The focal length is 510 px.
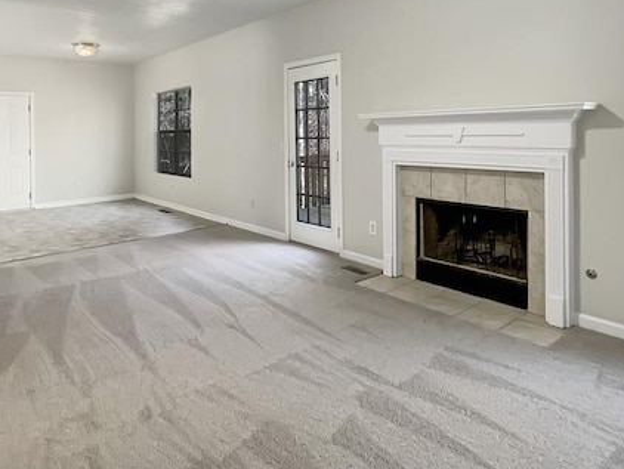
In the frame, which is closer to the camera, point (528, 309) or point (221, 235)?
point (528, 309)

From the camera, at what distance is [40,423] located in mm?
2229

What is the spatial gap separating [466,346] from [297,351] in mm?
1013

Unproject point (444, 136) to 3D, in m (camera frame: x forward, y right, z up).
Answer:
(4.02, 1.03, 0.77)

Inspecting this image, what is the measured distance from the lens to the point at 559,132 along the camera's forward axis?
334cm

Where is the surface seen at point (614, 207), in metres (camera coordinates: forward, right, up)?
(3.25, 1.86, 0.17)

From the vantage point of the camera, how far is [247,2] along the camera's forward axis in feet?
17.2

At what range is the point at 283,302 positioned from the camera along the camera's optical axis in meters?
3.90

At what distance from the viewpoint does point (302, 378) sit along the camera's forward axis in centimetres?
271

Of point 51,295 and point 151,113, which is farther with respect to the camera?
point 151,113

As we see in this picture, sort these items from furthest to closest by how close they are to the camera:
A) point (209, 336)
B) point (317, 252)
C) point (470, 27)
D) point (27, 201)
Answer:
point (27, 201) > point (317, 252) > point (470, 27) > point (209, 336)

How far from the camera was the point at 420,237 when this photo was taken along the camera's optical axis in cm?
450

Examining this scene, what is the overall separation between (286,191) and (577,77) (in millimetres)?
3362

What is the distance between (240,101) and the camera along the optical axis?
6547 mm

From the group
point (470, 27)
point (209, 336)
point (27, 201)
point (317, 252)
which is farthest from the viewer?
point (27, 201)

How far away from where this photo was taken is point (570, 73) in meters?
3.36

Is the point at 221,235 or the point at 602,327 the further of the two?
the point at 221,235

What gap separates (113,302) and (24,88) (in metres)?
6.27

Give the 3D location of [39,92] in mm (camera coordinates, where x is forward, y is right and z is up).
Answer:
(8417, -4693, 2442)

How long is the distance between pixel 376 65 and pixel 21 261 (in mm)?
4056

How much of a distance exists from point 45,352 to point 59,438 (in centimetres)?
100

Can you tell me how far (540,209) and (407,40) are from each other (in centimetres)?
184
